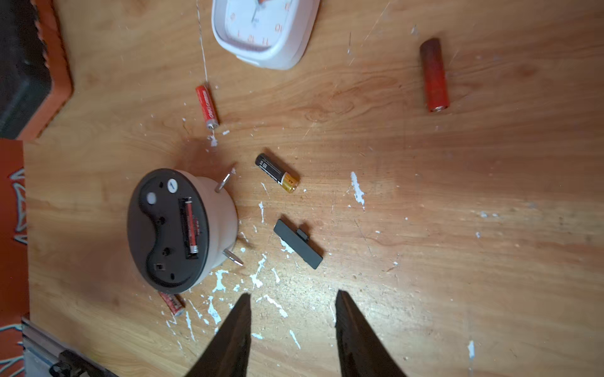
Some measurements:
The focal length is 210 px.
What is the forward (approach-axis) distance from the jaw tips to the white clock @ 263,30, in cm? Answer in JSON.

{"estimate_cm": 16.7}

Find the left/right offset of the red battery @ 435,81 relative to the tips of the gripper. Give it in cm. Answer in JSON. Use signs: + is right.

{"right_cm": 10.2}

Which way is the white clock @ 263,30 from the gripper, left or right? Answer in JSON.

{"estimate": "left"}

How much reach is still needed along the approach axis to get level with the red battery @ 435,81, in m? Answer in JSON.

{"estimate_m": 0.109}

